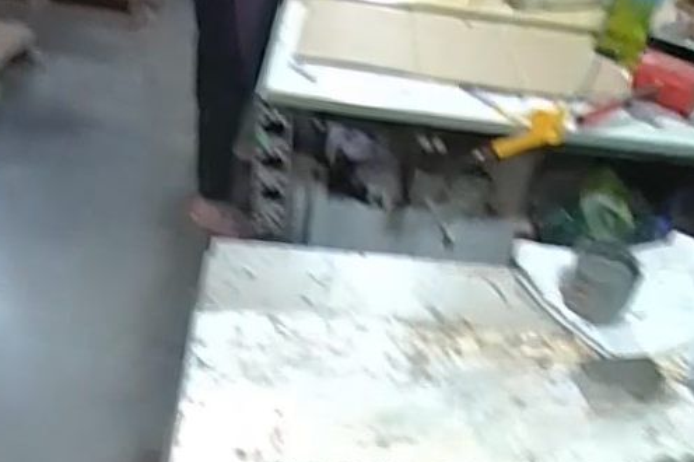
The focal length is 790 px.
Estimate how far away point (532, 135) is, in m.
1.28
